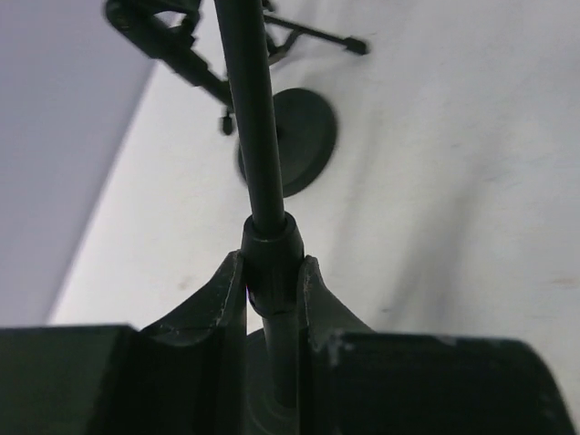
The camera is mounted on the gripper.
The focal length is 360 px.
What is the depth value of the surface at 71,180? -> about 52.6 cm
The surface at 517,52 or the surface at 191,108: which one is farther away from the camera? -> the surface at 191,108
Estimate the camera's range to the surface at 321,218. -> about 31.5 cm
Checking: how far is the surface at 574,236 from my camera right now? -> about 21.0 cm
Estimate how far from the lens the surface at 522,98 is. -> about 24.9 cm
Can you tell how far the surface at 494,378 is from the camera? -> about 3.1 cm
